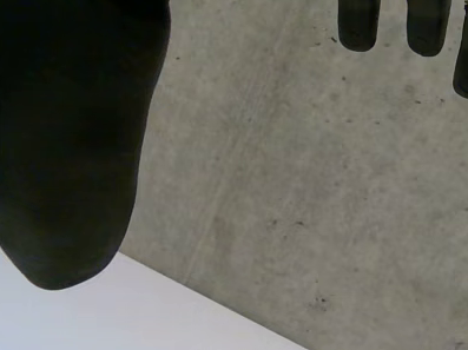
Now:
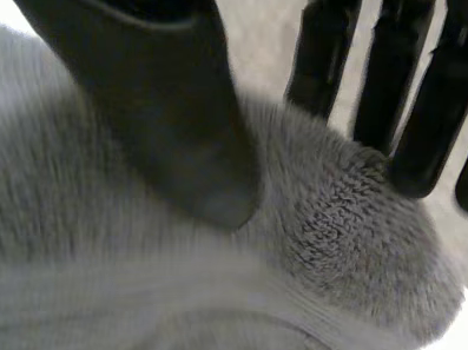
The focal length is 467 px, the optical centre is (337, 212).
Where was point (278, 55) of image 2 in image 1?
[215, 245]
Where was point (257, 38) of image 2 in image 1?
[193, 234]
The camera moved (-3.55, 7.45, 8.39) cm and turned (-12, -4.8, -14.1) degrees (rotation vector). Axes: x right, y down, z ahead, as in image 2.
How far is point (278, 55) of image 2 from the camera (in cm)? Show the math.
Same point in image 1: (215, 245)
Lens distortion: small
With the camera's turn undone = (215, 245) rotated by (12, 4.8, 14.1) degrees = (262, 122)
Parallax in y = 122 − 55 = 67 px
Pixels from centre = 122 − 212 = -90 px
Depth = (focal length × move down − pixels from centre × move ahead) ÷ parallax = (467 × 7.45 − (-90) × 8.39) ÷ 67 = (3479.15 − (-755.1)) ÷ 67 = 4234.25 ÷ 67 = 63.2 cm
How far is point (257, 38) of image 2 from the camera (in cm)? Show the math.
Same point in image 1: (193, 234)
Lens distortion: small
With the camera's turn undone = (193, 234) rotated by (12, 4.8, 14.1) degrees = (243, 106)
Parallax in y = 106 − 38 = 68 px
Pixels from centre = 106 − 212 = -106 px
Depth = (focal length × move down − pixels from centre × move ahead) ÷ parallax = (467 × 7.45 − (-106) × 8.39) ÷ 68 = (3479.15 − (-889.34)) ÷ 68 = 4368.49 ÷ 68 = 64.2 cm
